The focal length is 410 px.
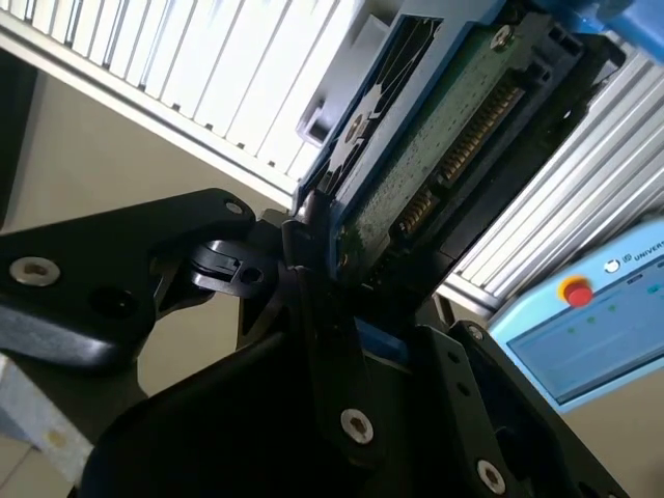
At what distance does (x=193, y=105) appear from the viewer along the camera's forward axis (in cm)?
46.2

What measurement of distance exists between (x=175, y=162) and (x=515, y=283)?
114.6cm

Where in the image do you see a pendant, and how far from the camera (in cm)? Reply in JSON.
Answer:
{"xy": [582, 323], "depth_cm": 52.3}

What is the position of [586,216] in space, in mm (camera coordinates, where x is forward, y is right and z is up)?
(483, 304, 36)

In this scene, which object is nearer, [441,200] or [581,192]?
[441,200]

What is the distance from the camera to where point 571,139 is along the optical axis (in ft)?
1.445

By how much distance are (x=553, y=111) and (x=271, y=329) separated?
8.0 cm

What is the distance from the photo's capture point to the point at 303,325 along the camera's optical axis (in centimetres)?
8.4

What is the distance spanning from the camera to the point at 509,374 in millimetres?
105

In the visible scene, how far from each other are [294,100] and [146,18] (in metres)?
0.170

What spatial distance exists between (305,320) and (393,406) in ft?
0.087

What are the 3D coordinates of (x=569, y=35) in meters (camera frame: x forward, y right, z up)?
(0.084, 0.049, 0.044)

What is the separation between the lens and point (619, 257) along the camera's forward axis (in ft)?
1.549

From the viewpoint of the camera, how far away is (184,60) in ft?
1.438

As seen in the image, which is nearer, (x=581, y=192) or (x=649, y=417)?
(x=581, y=192)

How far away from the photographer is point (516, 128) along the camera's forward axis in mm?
92

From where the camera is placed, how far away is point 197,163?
53.04 inches

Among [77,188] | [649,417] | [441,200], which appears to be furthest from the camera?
[649,417]
